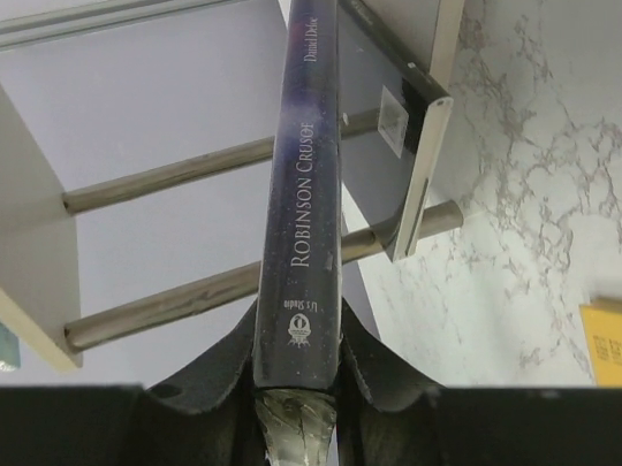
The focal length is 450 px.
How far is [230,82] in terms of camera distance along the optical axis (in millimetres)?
774

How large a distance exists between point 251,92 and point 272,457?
74.0 cm

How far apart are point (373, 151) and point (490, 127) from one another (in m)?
0.086

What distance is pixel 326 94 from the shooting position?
13.3 cm

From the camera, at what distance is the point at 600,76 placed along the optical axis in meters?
0.230

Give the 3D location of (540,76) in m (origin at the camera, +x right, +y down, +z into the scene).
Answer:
(0.135, -0.092, 0.266)

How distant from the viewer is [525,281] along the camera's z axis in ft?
1.104

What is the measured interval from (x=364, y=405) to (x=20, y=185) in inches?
13.58

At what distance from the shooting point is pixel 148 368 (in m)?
0.732

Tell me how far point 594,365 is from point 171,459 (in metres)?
0.300

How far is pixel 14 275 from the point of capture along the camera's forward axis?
0.273m

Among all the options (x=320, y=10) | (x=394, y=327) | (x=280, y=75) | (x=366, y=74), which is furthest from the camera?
(x=280, y=75)

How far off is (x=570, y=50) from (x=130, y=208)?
659 mm

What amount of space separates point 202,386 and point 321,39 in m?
0.118

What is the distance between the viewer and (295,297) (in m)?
0.097

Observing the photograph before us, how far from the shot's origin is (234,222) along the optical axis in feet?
2.529

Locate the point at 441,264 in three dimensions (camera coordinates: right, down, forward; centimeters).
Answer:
(13.3, 3.2, 45.8)

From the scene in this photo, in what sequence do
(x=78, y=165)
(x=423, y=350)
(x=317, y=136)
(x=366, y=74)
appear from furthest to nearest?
(x=78, y=165) → (x=423, y=350) → (x=366, y=74) → (x=317, y=136)

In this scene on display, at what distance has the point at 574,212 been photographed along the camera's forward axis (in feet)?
0.894

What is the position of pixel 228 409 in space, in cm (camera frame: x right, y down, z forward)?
(-1.3, 2.8, 7.0)

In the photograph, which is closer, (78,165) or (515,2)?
(515,2)

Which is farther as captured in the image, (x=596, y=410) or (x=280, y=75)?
(x=280, y=75)

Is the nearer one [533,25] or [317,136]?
[317,136]
